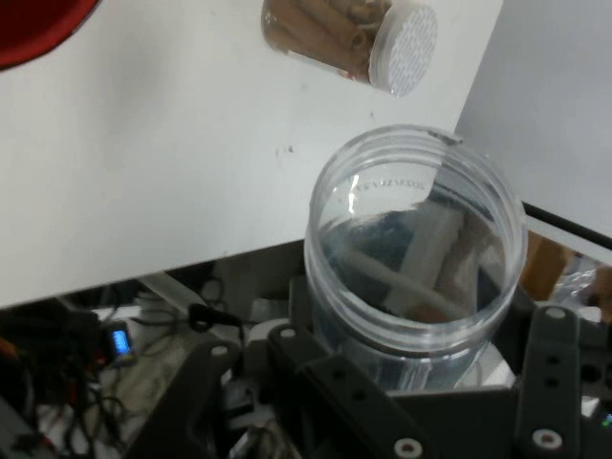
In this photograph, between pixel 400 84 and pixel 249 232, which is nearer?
pixel 400 84

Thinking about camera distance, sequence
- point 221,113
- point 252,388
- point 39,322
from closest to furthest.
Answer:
point 252,388
point 221,113
point 39,322

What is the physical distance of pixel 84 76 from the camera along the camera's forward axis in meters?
0.355

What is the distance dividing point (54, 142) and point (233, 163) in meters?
0.169

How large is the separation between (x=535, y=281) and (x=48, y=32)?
1.263 meters

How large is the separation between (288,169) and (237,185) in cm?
7.2

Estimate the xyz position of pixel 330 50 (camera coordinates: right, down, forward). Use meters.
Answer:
(0.017, -0.131, 0.424)

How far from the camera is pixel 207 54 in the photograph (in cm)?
42.5

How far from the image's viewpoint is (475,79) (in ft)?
3.793

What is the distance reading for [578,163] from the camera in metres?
1.093

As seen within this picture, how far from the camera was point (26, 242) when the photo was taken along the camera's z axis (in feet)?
1.219

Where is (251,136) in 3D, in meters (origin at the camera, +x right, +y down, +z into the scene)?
(-0.048, -0.081, 0.504)

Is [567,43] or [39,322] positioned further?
[567,43]

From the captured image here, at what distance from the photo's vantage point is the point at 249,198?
540mm

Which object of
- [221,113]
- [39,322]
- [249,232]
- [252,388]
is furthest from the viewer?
[39,322]

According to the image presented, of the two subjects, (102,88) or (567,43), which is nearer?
(102,88)

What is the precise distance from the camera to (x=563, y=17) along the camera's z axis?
3.401 ft

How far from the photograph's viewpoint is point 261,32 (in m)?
0.459

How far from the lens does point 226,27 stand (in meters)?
0.428

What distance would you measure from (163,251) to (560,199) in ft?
2.945

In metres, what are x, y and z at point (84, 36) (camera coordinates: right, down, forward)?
(-0.131, -0.114, 0.344)

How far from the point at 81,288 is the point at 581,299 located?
1.422 m

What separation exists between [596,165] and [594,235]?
0.244 metres
